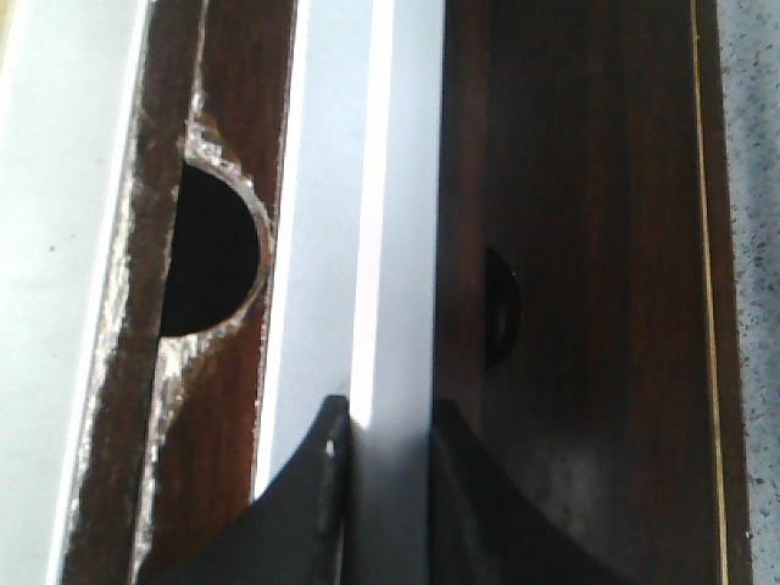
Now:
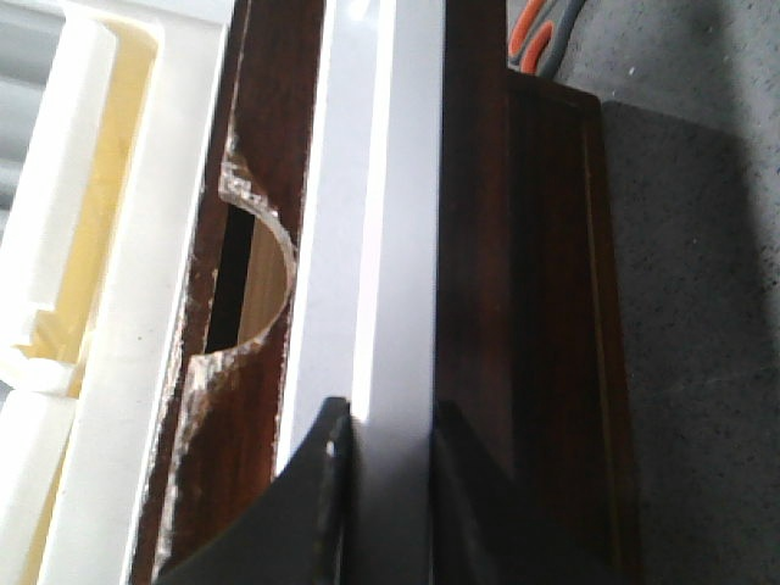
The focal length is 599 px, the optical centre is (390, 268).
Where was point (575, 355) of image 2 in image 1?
[676, 283]
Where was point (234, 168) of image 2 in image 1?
moved
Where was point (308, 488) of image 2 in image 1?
on the gripper
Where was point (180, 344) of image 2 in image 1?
[125, 262]
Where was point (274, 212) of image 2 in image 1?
moved
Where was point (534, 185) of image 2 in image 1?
[630, 43]
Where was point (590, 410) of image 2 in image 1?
[691, 356]
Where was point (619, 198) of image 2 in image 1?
[731, 70]
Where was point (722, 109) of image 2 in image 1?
out of view
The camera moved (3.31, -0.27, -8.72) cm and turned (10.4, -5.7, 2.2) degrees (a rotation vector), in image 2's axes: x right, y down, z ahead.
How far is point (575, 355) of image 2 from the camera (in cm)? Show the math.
Match in image 1: (676, 283)
Lens distortion: small
Corrected for the turn = (676, 283) rotated by (-10.4, 5.7, -2.2) degrees = (763, 384)
Disparity in x = 763 − 575 = 188 px
Pixels from centre = 763 − 390 = 373 px
Depth = (focal length × move right − pixels from centre × move ahead) ÷ disparity = (599 × 3.31 − 373 × (-8.72)) ÷ 188 = (1982.69 − (-3252.56)) ÷ 188 = 5235.25 ÷ 188 = 27.8 cm
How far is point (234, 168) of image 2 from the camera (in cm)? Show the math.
Match in image 1: it moved, so can't triangulate
Estimated depth ≈ 14.3 cm
